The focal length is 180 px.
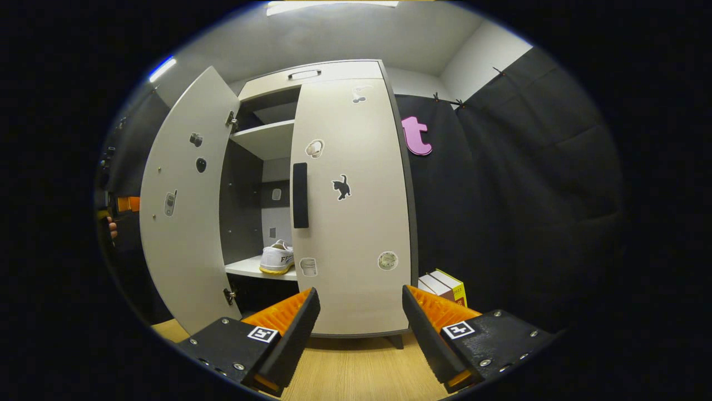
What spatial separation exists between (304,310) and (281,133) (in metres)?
0.545

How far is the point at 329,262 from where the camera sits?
14.25 inches

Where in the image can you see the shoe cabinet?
[312,72]

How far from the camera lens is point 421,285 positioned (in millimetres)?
414

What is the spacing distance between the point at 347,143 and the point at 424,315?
391 mm

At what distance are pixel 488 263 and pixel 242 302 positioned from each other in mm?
1071

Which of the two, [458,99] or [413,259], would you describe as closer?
[413,259]

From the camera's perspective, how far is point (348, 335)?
0.335m

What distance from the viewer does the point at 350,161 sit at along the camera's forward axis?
0.383 m

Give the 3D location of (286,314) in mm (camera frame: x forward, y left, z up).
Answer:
(94, 49, -87)

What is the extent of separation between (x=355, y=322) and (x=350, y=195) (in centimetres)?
35.0

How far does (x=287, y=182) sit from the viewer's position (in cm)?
70.0

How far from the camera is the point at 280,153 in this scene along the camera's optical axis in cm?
65.2

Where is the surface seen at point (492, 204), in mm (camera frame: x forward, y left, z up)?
(699, -678, 4)

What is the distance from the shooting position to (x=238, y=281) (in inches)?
16.55

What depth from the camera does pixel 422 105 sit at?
91.7cm

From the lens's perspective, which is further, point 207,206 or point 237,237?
point 237,237

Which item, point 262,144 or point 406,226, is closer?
point 406,226
